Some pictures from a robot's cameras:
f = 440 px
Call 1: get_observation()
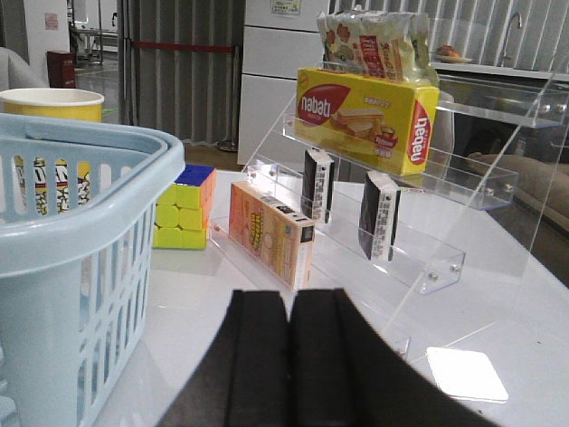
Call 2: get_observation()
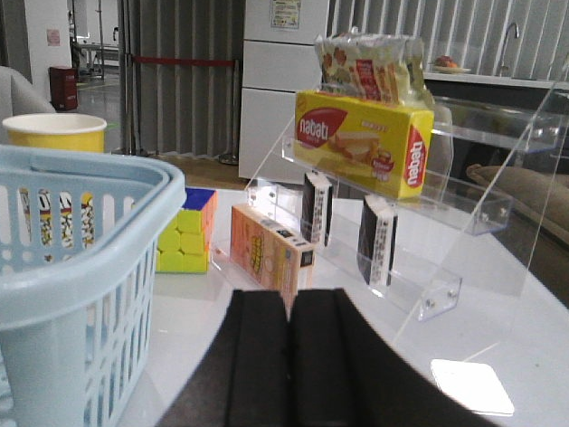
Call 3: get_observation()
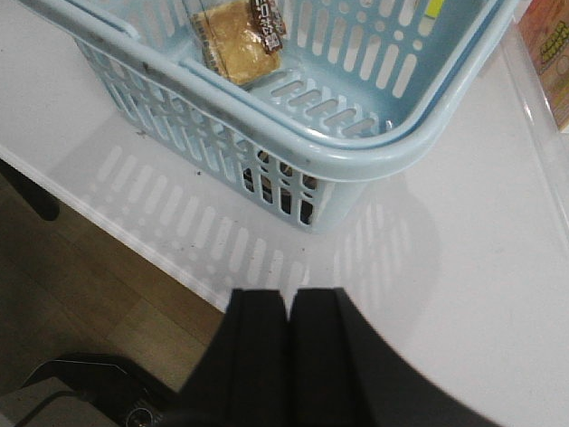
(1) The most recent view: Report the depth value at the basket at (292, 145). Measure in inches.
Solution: About 9.1 inches from the camera.
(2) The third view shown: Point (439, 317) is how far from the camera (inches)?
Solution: 15.1 inches from the camera.
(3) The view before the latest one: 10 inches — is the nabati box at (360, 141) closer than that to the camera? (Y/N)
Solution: N
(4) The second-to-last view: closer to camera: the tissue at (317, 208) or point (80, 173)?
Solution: That would be point (80, 173).
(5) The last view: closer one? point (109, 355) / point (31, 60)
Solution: Point (31, 60) is closest.
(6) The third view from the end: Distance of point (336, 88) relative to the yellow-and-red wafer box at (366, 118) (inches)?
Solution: Around 2.4 inches.
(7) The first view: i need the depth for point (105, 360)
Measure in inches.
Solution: Maybe 12.2 inches.
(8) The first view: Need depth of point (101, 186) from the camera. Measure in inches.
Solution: 15.4 inches, roughly.
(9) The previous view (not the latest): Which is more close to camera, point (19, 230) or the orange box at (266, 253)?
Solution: Point (19, 230) is closer.
